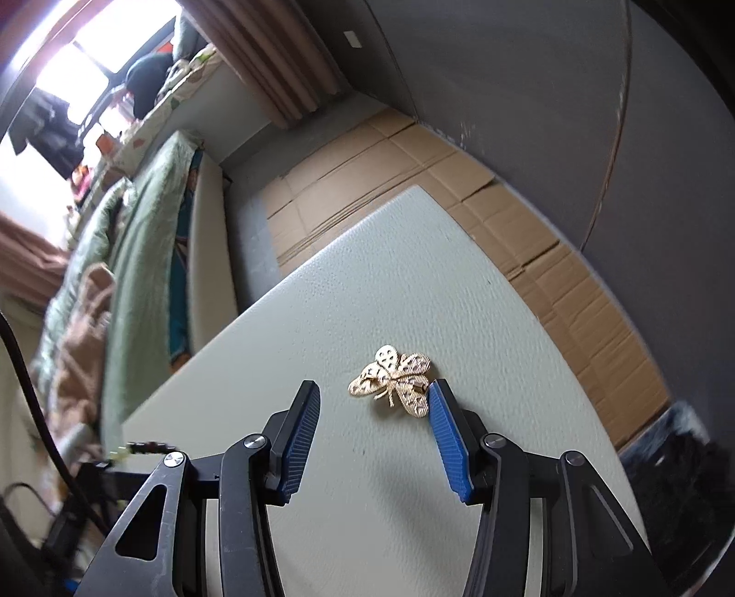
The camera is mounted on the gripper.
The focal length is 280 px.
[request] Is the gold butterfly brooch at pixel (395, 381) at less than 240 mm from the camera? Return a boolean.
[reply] True
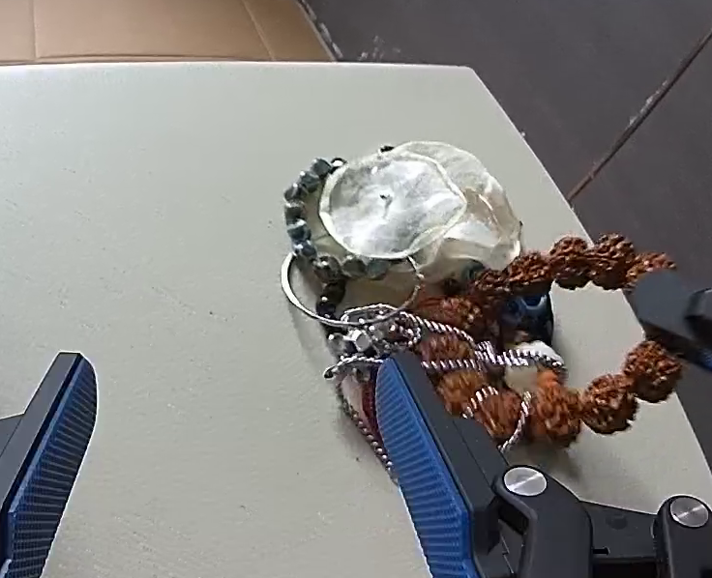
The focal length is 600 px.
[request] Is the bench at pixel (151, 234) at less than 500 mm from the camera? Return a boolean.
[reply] True
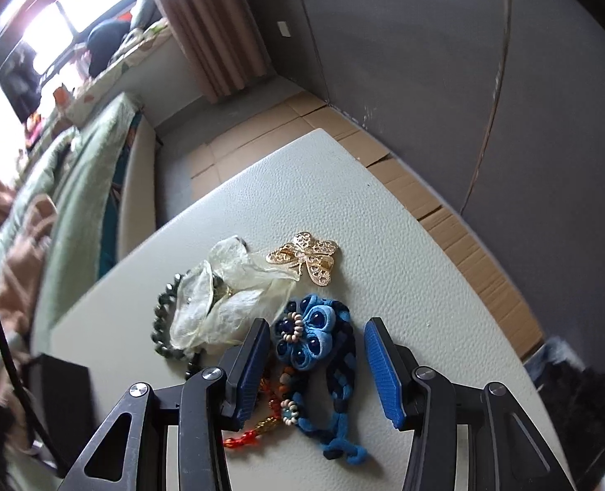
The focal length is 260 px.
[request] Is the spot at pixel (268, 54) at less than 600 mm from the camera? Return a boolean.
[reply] False
